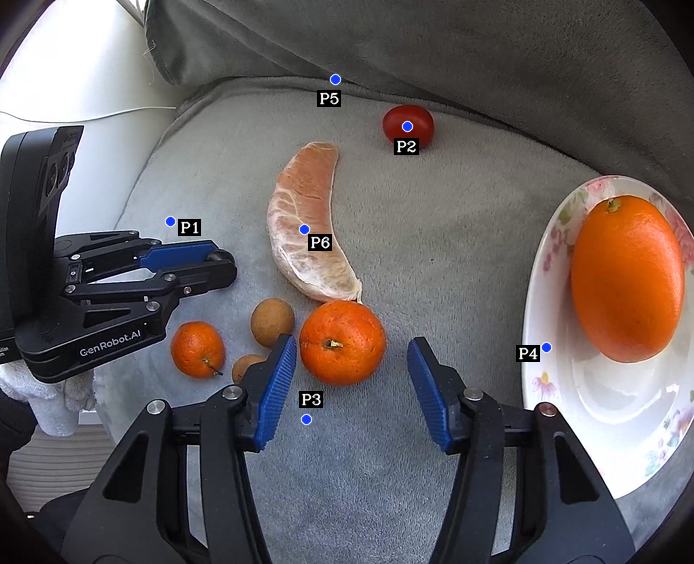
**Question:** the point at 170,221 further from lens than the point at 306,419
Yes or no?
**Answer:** Yes

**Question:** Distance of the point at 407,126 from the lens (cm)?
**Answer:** 14.1

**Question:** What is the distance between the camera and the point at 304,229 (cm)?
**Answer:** 14.6

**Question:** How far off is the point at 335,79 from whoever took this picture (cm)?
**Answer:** 18.9

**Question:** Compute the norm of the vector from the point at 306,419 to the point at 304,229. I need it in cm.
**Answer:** 10.7

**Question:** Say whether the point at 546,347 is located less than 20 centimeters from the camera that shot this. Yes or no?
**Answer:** Yes

